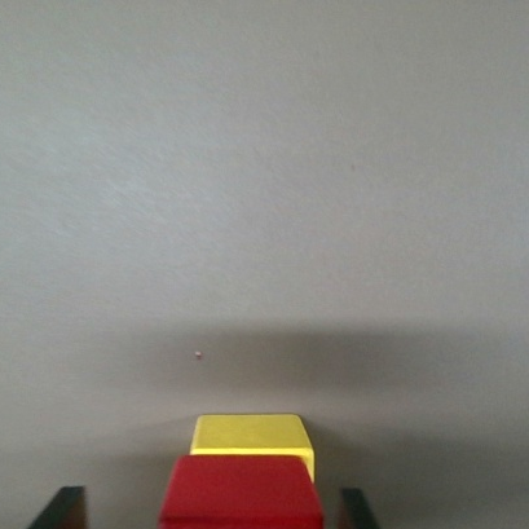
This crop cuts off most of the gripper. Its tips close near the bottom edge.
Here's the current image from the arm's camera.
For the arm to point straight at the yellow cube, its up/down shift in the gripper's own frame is 0.009 m up.
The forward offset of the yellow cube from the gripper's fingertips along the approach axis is 0.048 m.
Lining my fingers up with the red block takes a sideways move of 0.010 m to the right.
